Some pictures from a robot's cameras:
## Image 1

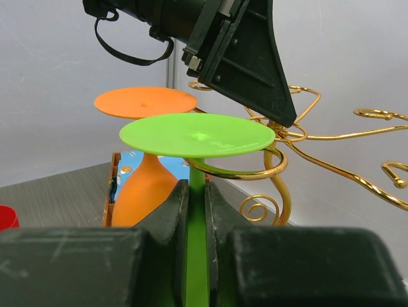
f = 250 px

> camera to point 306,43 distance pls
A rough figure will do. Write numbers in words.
fifty-one centimetres
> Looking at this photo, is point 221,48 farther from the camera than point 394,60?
no
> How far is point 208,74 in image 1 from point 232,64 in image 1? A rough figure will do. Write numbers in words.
two centimetres
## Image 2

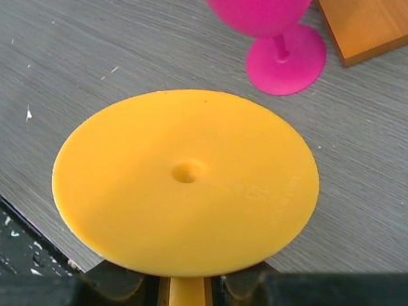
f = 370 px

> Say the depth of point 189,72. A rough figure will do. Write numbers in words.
thirty-nine centimetres
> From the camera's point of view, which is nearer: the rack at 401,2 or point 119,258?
point 119,258
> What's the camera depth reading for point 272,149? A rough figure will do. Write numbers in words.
eleven centimetres
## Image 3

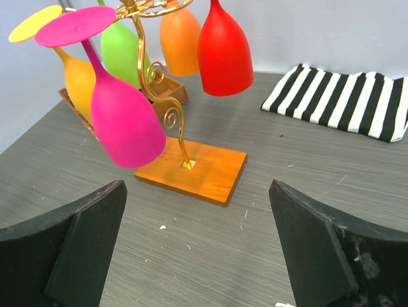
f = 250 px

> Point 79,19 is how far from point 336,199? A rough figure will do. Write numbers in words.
forty-five centimetres
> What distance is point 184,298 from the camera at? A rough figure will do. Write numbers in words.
thirty-eight centimetres
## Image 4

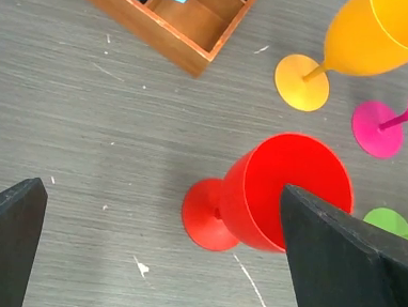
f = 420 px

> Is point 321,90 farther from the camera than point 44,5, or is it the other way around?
point 321,90
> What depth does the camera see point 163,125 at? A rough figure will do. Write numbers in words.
forty-five centimetres
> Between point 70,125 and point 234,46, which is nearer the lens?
point 70,125
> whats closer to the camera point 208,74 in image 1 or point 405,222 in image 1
point 208,74 in image 1
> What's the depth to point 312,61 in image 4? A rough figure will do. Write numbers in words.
fifty-three centimetres
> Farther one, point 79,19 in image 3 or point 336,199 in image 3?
point 336,199 in image 3
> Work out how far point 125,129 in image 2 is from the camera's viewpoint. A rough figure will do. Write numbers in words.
eleven centimetres
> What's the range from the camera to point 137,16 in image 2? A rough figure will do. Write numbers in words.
forty-three centimetres
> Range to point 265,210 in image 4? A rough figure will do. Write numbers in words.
thirty-six centimetres
